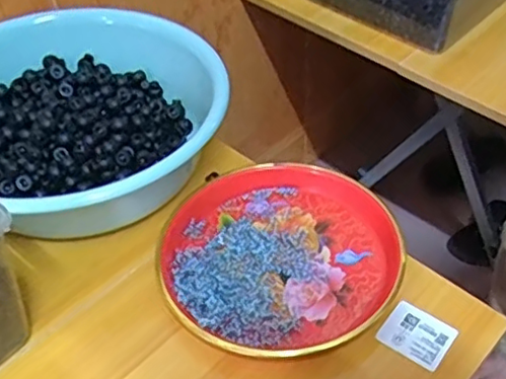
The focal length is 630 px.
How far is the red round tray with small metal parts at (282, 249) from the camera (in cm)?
59.5
